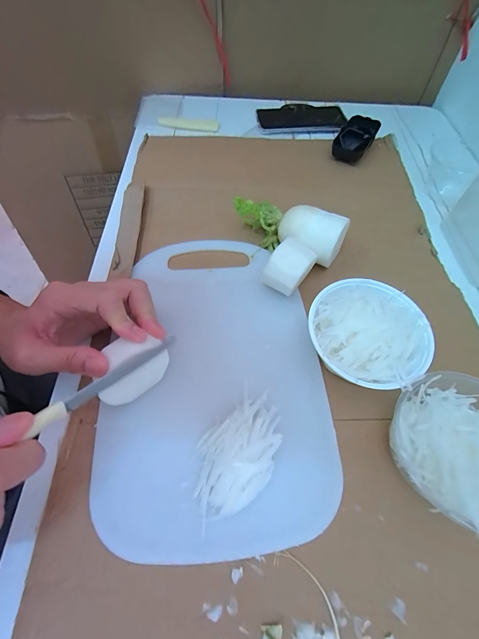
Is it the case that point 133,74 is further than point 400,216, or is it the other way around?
point 133,74

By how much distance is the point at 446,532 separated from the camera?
9.10 inches

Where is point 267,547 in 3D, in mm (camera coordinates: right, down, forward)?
(21, 174, 221)

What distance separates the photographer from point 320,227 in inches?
12.83

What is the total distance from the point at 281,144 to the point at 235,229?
23.6cm

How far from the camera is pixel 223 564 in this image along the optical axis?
0.714 feet

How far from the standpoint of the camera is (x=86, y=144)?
60.7 cm

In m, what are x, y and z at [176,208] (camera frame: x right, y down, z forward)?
(-0.087, -0.153, 0.399)

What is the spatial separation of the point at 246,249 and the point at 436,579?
1.159 feet

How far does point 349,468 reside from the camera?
0.252 m

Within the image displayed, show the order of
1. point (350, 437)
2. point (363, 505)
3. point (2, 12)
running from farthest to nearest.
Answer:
point (2, 12)
point (350, 437)
point (363, 505)

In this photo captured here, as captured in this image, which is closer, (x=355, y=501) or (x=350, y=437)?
(x=355, y=501)

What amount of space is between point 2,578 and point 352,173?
0.606 meters

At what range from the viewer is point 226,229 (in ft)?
1.268

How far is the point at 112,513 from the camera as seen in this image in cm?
22.8

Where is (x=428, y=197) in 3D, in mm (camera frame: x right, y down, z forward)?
(301, -195, 459)

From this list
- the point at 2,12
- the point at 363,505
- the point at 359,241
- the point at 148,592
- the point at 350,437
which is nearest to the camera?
the point at 148,592

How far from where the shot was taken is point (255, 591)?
0.690ft

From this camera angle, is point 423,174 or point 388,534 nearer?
point 388,534

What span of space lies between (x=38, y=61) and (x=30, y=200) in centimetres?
27.0

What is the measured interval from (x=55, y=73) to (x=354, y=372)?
2.317 ft

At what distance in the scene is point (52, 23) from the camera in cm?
47.5

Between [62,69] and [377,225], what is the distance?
2.008 ft
